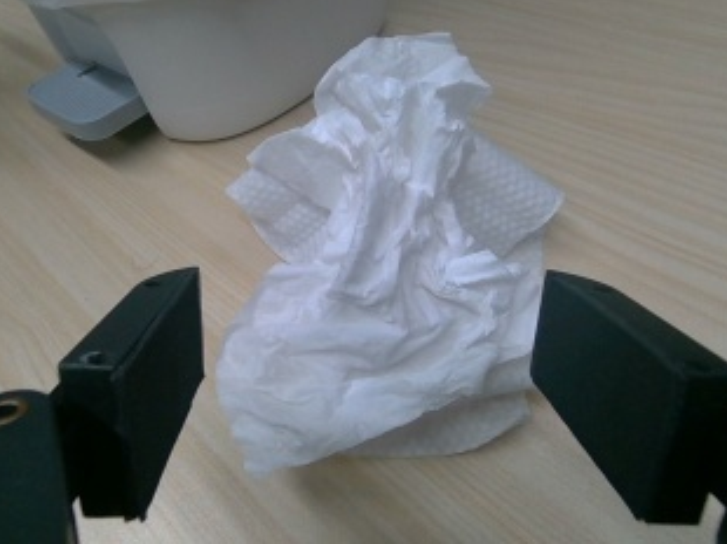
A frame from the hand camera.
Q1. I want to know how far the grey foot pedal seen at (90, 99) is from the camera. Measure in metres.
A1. 0.252 metres, roughly.

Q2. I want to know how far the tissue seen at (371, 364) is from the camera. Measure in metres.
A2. 0.143 metres, roughly.

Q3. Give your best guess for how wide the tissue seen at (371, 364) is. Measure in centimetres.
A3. roughly 10.3 centimetres

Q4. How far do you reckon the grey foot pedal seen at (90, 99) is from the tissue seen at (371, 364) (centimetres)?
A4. Roughly 20.0 centimetres in a straight line.

